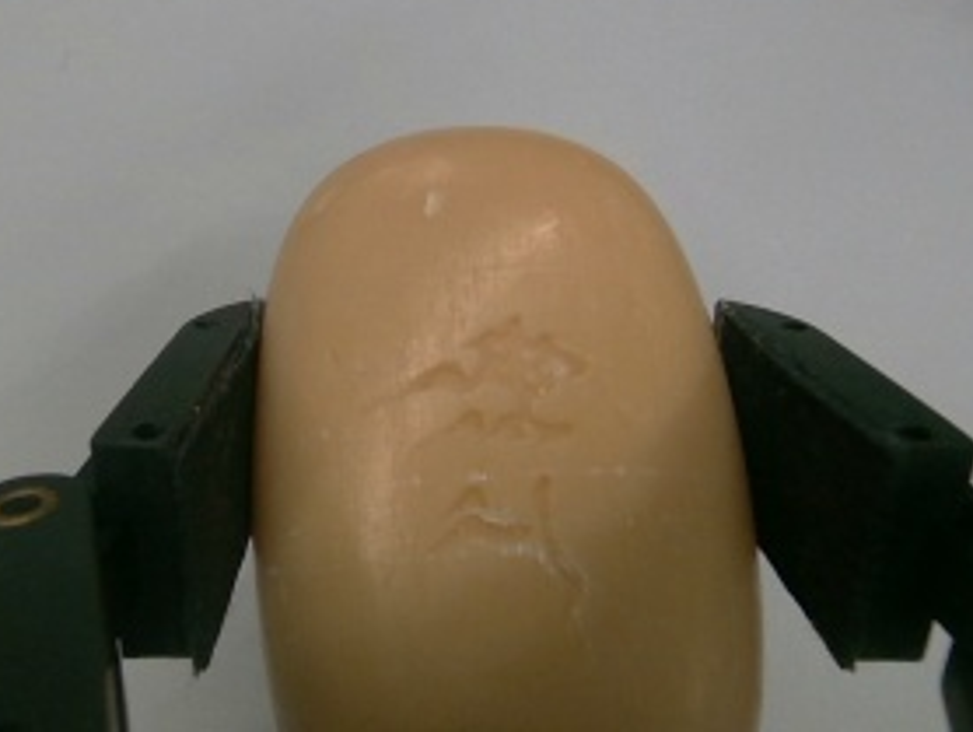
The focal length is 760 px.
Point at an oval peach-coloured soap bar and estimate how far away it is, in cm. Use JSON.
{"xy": [505, 537], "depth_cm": 7.2}
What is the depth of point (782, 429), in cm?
8.1
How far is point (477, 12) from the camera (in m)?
0.21
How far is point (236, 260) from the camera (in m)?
0.18
